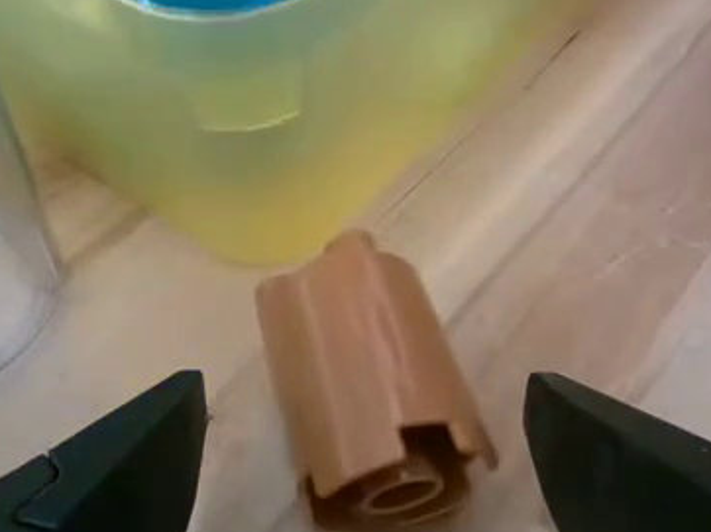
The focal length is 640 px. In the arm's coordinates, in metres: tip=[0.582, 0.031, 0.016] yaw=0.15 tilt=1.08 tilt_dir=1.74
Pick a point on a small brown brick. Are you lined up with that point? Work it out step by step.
Small brown brick: at (368, 395)
Where the gripper would land if lowered straight down: (373, 404)
Error right in the image ≈ -0.002 m
Error up in the image ≈ -0.006 m
Image right, in the arm's axes = (cos(yaw), sin(yaw)) = (cos(0.15), sin(0.15)) = (0.989, 0.149)
Image up, in the arm's axes = (-sin(yaw), cos(yaw)) = (-0.149, 0.989)
Move = error right × image right + error up × image up = -0.002 × (0.989, 0.149) + (-0.006) × (-0.149, 0.989) = (-0.001, -0.006) m
Target = tip + move = (0.582, 0.031) + (-0.001, -0.006) = (0.581, 0.025) m
Distance to move = √((-0.001)² + (-0.006)²) = 0.006 m
Lined up (within 0.02 m)? 0.006 < 0.02, so yes
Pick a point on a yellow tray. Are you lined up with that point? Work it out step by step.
Yellow tray: at (252, 130)
Where the gripper would land if lowered straight down: (373, 404)
Error right in the image ≈ -0.021 m
Error up in the image ≈ 0.045 m
Image right, in the arm's axes = (cos(yaw), sin(yaw)) = (cos(0.15), sin(0.15)) = (0.989, 0.149)
Image up, in the arm's axes = (-sin(yaw), cos(yaw)) = (-0.149, 0.989)
Move = error right × image right + error up × image up = -0.021 × (0.989, 0.149) + 0.045 × (-0.149, 0.989) = (-0.027, 0.041) m
Target = tip + move = (0.582, 0.031) + (-0.027, 0.041) = (0.555, 0.072) m
Distance to move = √((-0.027)² + 0.041²) = 0.049 m
Lined up (within 0.02 m)? 0.049 ≥ 0.02, so no
